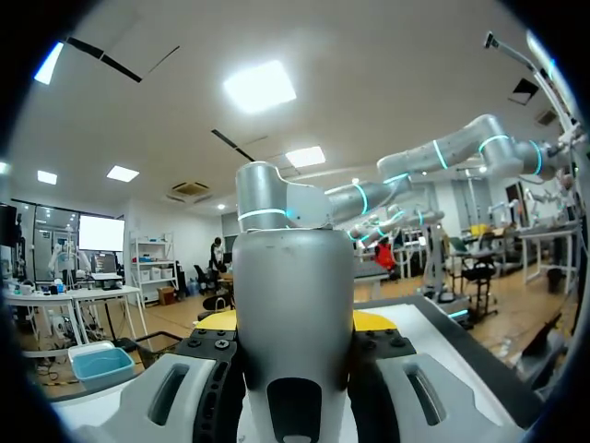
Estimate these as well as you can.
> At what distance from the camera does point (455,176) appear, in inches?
160.8 inches
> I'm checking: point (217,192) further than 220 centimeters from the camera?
yes
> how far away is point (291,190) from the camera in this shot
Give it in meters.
0.415 meters
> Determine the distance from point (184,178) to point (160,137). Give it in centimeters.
142.3 centimeters
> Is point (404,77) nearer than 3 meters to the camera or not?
yes
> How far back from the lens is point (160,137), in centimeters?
194.3 centimeters
